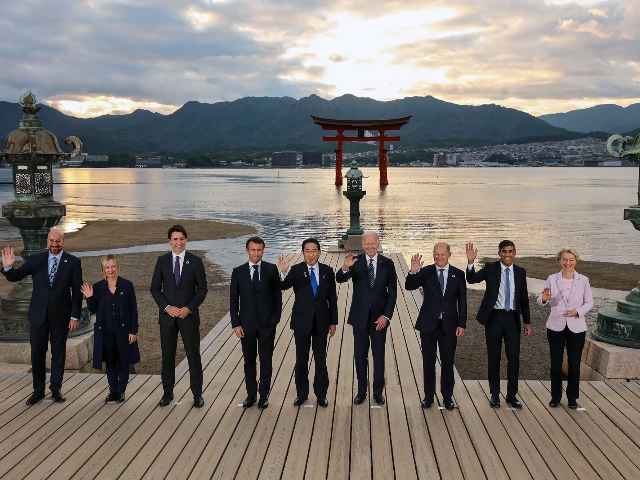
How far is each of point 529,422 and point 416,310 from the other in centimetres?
419

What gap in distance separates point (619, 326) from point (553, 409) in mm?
1831

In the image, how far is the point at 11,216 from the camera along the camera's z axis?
21.7 feet

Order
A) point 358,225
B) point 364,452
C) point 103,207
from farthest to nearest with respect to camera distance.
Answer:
point 103,207 > point 358,225 > point 364,452

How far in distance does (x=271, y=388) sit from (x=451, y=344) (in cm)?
197

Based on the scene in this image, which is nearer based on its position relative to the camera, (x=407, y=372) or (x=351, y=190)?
(x=407, y=372)

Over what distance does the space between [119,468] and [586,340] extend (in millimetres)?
5559

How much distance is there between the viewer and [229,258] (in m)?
20.3

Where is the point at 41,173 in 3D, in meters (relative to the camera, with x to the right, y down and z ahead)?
(-3.62, -0.86, 6.90)

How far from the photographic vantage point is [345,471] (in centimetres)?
400

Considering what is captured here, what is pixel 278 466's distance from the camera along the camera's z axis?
13.3ft

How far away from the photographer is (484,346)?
9.81 meters

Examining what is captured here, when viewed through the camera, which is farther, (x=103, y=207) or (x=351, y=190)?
(x=103, y=207)

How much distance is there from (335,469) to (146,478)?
140 cm

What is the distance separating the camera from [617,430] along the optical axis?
4.70 metres

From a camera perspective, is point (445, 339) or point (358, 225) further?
point (358, 225)

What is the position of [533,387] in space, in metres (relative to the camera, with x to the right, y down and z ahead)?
(2.30, 1.59, 5.74)

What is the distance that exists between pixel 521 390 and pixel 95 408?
432 cm

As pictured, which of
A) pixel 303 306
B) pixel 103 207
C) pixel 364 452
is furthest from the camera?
pixel 103 207

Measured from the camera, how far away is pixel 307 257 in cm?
494

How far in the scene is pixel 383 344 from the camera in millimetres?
5234

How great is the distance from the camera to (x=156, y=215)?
42.3m

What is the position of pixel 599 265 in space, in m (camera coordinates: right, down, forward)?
(9.92, 0.91, 18.93)
